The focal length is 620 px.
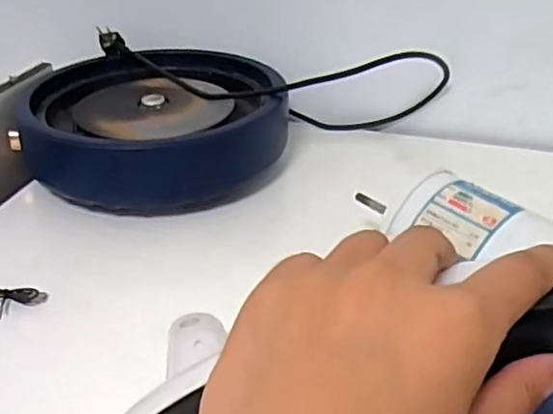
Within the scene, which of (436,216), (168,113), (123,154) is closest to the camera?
(436,216)

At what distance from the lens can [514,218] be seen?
460 millimetres

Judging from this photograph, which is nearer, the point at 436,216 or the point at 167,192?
the point at 436,216

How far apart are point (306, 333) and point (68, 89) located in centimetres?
65.5

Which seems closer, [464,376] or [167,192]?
[464,376]

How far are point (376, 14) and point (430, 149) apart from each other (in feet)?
0.771

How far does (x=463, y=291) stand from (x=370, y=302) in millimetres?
25

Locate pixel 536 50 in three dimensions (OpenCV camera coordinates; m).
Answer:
(0.281, -0.170, 0.730)

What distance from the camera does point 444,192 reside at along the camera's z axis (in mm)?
483

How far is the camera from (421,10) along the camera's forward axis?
31.34 inches

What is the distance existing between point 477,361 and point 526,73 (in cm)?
63.9

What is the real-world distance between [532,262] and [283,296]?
77 mm

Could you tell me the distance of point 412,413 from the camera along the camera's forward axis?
0.536 ft

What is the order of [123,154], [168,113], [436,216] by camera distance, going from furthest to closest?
[168,113] → [123,154] → [436,216]

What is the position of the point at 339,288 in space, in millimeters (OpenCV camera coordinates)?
(18, 24, 184)

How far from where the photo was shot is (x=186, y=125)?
0.670 m

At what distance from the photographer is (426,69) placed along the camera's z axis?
2.500ft

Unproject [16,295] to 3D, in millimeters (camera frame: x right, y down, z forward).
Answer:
(-222, 75, 509)

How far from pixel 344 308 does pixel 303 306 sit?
1.3cm

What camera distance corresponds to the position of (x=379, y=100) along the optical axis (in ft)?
2.591

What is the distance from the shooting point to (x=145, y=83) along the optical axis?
29.21 inches

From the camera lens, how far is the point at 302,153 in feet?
2.467

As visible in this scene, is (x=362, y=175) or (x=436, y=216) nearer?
(x=436, y=216)
